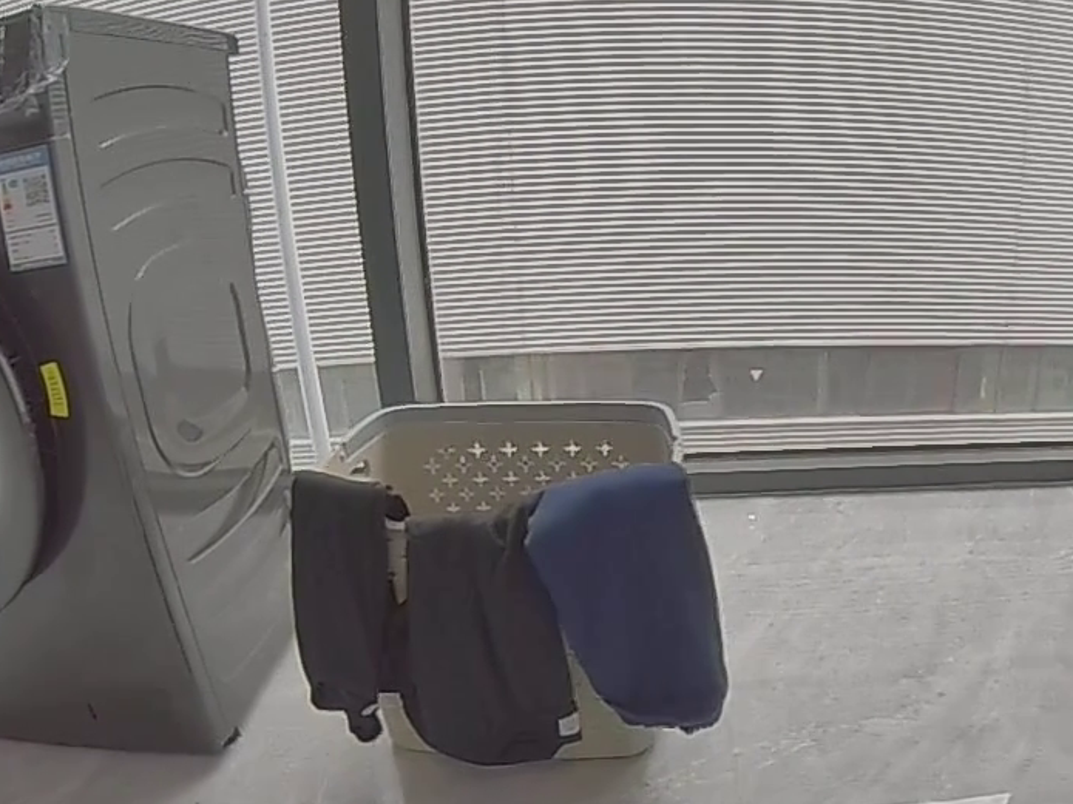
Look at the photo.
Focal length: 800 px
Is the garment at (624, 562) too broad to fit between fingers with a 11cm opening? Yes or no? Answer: Yes.
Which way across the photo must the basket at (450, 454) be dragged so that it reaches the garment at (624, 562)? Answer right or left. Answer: Right.
